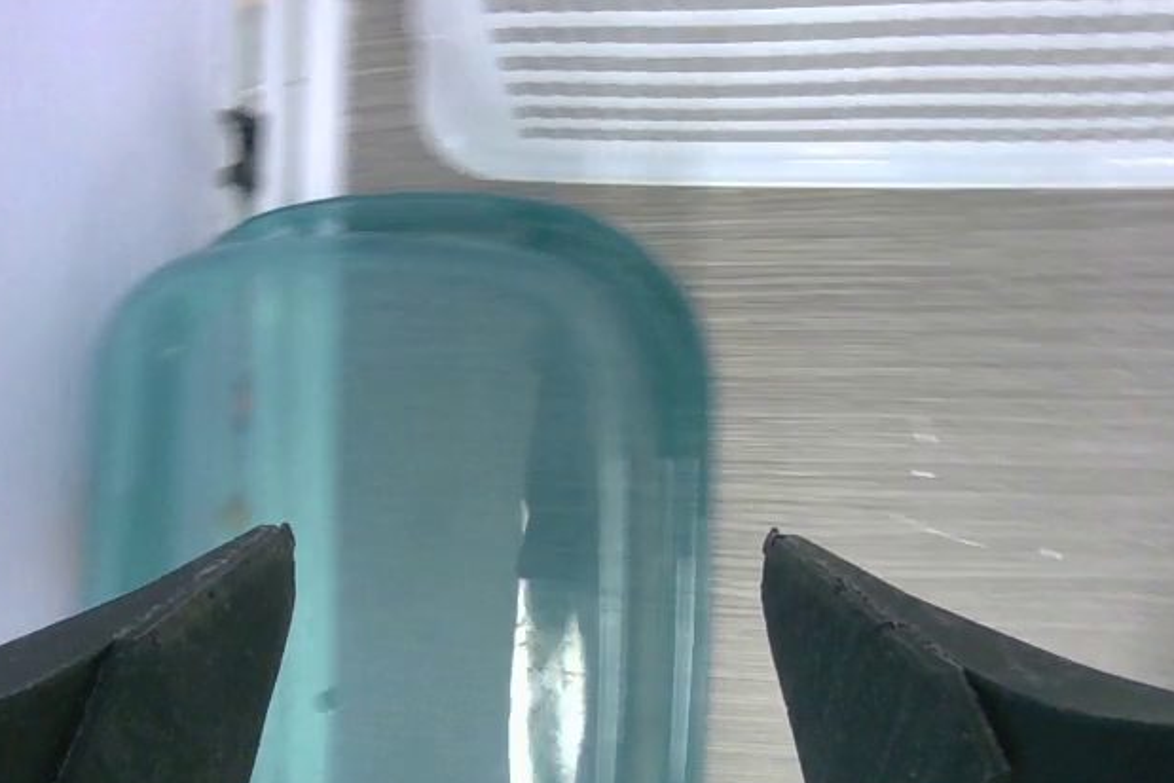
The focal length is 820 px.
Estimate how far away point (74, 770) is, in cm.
7.9
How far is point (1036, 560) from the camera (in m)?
0.314
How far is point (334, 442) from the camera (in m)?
0.361
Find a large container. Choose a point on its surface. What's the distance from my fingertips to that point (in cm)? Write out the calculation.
Where the fingertips would meet: pixel (526, 543), depth ≈ 14.9 cm
Large container: pixel (403, 378), depth ≈ 35.5 cm
Ahead = object depth - fingertip depth = 35.5 - 14.9 = 20.6 cm
Right of the fingertips ≈ -5.7 cm
Down from the fingertips ≈ -4.7 cm
Total distance = √(ahead² + right² + down²) = √(20.6² + (-5.7)² + (-4.7)²) = 21.9 cm
